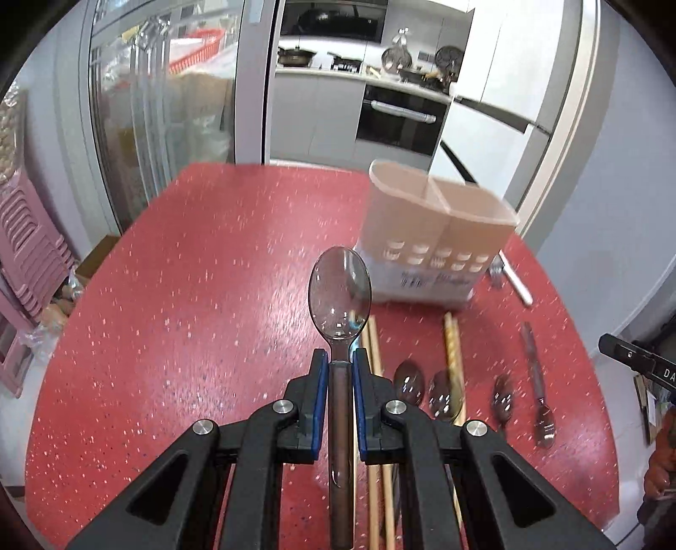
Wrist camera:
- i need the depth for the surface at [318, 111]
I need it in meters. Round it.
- 1.58m.
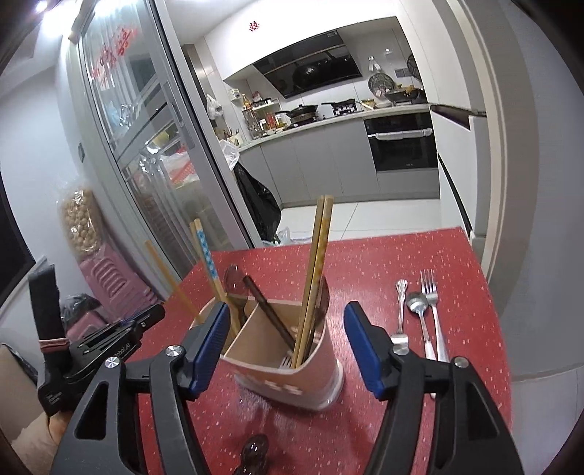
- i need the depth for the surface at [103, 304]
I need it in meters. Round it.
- 1.08m.
